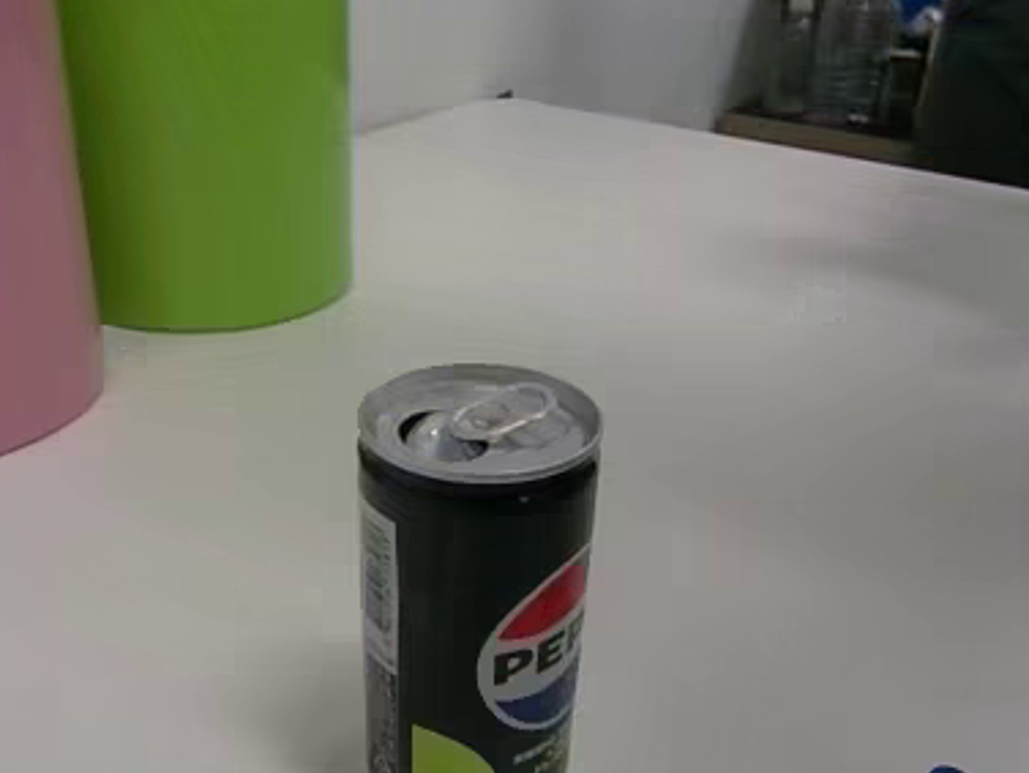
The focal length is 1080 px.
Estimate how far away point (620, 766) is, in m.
0.282
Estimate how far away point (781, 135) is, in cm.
155.9
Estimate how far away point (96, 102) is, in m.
0.447
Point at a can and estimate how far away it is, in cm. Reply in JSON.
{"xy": [479, 520], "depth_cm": 21.2}
